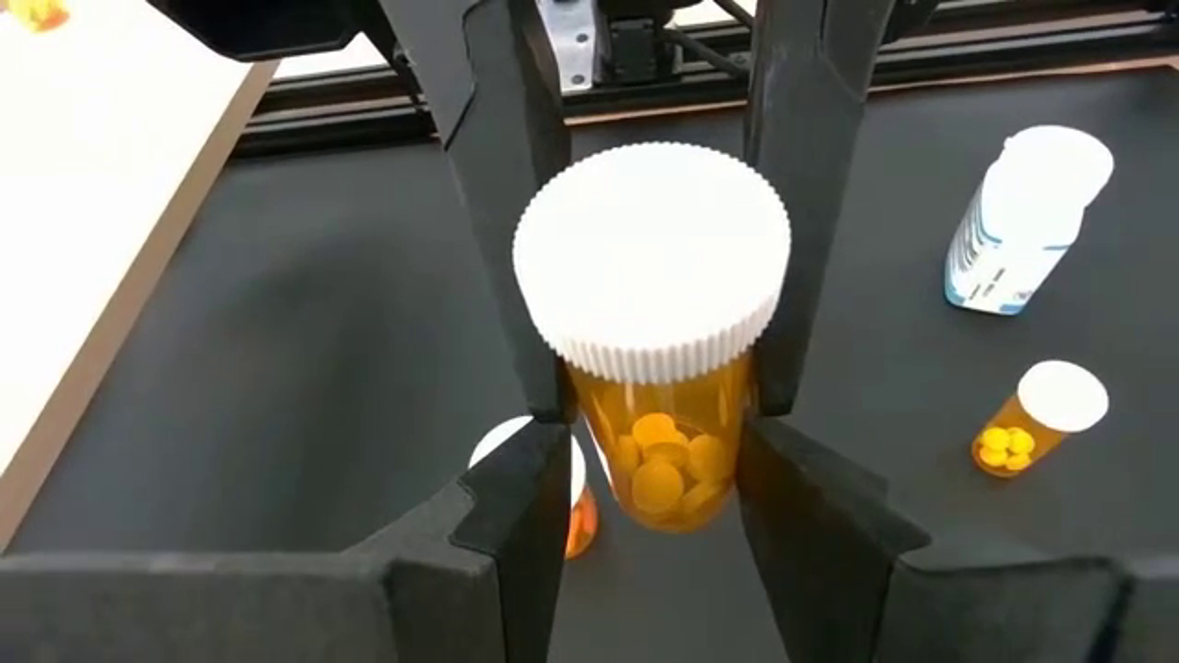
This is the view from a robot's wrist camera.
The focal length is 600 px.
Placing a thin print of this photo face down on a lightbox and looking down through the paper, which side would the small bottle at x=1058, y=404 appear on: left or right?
left
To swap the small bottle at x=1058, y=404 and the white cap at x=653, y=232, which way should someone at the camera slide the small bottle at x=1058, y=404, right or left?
left
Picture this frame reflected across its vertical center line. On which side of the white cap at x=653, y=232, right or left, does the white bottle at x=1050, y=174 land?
left
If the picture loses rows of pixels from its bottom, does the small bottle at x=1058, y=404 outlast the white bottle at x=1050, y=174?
no
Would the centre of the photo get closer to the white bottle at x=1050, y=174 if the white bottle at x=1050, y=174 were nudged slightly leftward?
yes
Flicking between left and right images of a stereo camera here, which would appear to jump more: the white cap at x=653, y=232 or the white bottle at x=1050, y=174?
the white cap
